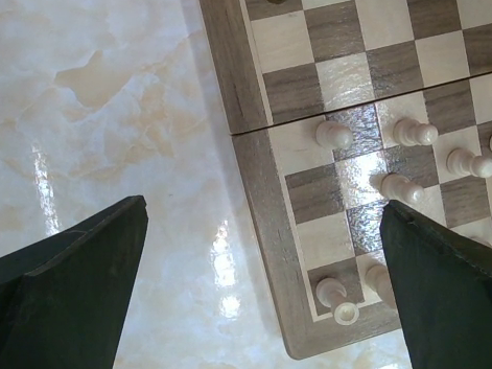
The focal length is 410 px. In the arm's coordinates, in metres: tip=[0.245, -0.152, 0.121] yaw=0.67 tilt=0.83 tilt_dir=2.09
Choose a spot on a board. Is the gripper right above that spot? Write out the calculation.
Board: pixel (353, 43)
Where the gripper would land: (238, 184)
Error right in the image ~ 0.066 m
Error up in the image ~ 0.079 m
Image right, in the arm's axes = (cos(yaw), sin(yaw)) = (cos(0.67), sin(0.67)) = (0.784, 0.621)
Image up, in the arm's axes = (-sin(yaw), cos(yaw)) = (-0.621, 0.784)
Move = error right * image right + error up * image up = 0.066 * (0.784, 0.621) + 0.079 * (-0.621, 0.784) = (0.003, 0.103) m
New position = tip + move = (0.245, -0.152) + (0.003, 0.103) = (0.248, -0.049) m
Distance to move = sqrt(0.003**2 + 0.103**2) = 0.103 m
Lined up (within 0.02 m)? 0.103 >= 0.02, so no
